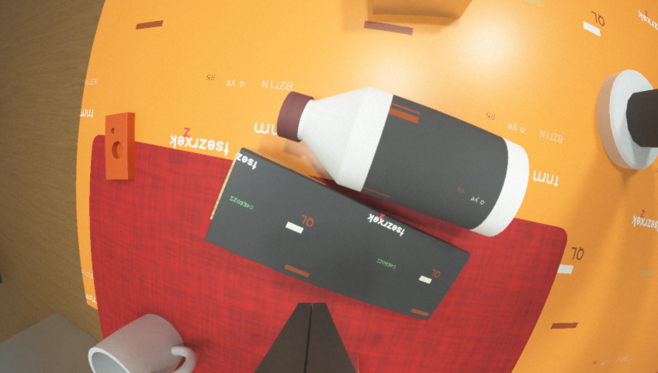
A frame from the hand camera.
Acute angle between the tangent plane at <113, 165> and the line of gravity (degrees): 90
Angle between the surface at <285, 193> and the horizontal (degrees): 16
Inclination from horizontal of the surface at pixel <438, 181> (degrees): 17
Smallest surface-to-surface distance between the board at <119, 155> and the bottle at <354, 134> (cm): 15
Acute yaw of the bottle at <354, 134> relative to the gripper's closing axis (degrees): 20
